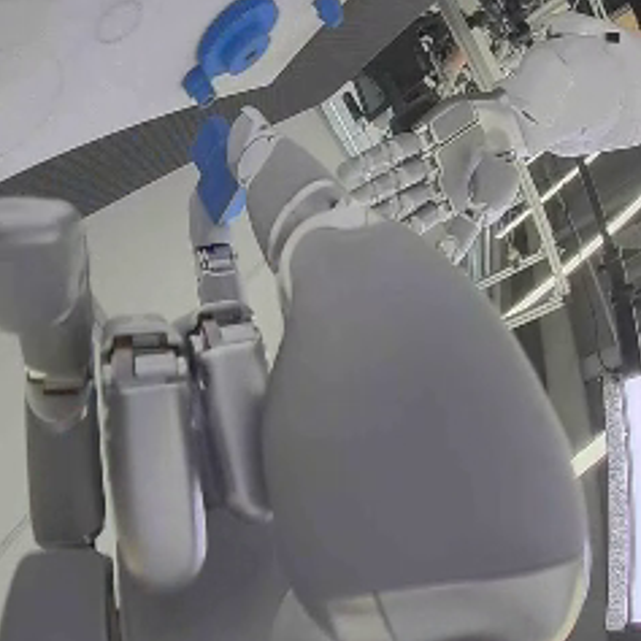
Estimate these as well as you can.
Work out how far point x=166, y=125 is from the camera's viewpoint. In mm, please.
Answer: 293 millimetres
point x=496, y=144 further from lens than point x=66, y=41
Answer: yep
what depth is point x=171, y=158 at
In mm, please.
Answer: 387 millimetres
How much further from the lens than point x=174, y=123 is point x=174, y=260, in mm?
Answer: 919 millimetres
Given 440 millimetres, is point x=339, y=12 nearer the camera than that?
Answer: yep
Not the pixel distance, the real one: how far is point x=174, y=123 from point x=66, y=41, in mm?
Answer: 198 millimetres
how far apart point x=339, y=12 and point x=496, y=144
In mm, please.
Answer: 155 millimetres
